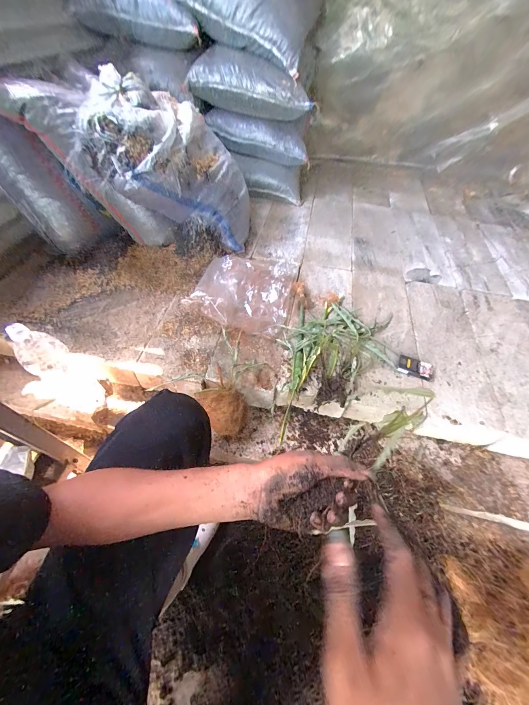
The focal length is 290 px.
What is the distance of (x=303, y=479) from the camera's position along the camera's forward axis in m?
0.298

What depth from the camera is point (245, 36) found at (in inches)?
43.25

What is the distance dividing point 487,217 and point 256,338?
1527 millimetres

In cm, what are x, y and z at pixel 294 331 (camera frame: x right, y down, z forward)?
(9.4, -6.7, 90.9)

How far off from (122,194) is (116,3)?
57.7 cm

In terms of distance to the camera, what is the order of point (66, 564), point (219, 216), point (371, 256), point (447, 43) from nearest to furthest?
1. point (66, 564)
2. point (219, 216)
3. point (371, 256)
4. point (447, 43)

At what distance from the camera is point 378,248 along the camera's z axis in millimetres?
1263

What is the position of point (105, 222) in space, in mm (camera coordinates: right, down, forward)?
(-593, -484, 1075)

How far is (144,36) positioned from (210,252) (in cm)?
74.2

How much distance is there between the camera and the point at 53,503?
1.021ft

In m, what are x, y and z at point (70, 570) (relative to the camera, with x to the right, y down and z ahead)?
(-0.283, 0.317, 0.419)

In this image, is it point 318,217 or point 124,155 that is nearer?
point 124,155

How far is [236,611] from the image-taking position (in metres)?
0.611

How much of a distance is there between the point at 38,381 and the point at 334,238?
1252mm

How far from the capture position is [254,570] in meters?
0.641

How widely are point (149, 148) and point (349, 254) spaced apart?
811mm

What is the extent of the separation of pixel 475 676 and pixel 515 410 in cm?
59.4

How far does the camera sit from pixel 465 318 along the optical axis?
1.005 metres

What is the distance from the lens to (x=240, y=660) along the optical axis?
569mm

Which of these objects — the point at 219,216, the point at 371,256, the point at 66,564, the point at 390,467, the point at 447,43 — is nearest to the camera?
the point at 66,564

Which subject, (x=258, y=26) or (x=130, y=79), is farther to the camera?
(x=258, y=26)

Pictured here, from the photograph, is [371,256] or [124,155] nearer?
[124,155]

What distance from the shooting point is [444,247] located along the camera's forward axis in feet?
4.286
